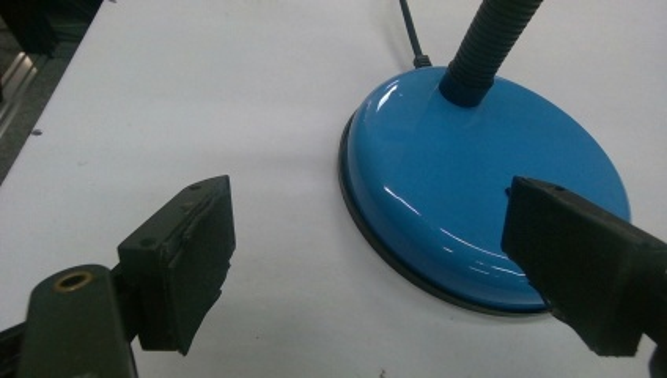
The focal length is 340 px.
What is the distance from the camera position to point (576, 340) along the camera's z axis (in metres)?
0.135

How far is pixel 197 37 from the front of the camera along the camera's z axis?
218mm

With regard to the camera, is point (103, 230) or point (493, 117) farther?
point (493, 117)

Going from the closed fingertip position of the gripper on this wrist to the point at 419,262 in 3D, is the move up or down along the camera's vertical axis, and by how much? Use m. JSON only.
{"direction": "down", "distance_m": 0.027}

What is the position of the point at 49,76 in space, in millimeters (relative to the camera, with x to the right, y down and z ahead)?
(-888, -353, 1058)

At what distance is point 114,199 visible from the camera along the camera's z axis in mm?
143

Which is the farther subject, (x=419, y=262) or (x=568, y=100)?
(x=568, y=100)

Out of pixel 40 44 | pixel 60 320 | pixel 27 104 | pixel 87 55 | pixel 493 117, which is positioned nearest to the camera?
pixel 60 320

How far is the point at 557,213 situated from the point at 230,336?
0.107m

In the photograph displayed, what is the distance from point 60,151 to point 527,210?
7.35 inches

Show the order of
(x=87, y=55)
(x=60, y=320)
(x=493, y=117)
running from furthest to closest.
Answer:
(x=87, y=55) → (x=493, y=117) → (x=60, y=320)

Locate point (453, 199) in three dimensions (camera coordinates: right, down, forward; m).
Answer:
(0.049, 0.004, 0.140)

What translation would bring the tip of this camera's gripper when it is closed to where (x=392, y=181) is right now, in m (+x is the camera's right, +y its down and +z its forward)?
(0.015, -0.005, 0.030)

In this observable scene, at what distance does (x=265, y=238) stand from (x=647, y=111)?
282mm

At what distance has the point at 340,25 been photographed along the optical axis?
0.826 feet

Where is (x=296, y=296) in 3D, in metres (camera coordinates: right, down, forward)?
(-0.014, 0.041, 0.130)

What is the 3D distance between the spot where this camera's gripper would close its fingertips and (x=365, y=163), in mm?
39

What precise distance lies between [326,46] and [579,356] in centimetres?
21.7

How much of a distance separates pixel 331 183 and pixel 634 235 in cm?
11.6

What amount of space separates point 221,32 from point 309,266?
6.84 inches

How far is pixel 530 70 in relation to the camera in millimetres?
253

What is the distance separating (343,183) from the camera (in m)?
0.160

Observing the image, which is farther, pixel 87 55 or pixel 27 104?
pixel 27 104

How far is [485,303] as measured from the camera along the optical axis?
0.435 feet

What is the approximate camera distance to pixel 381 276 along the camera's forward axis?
0.140 meters

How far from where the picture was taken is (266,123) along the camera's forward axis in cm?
18.1

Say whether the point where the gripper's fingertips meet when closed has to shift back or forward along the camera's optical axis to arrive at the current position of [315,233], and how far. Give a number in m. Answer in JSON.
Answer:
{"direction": "forward", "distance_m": 0.035}
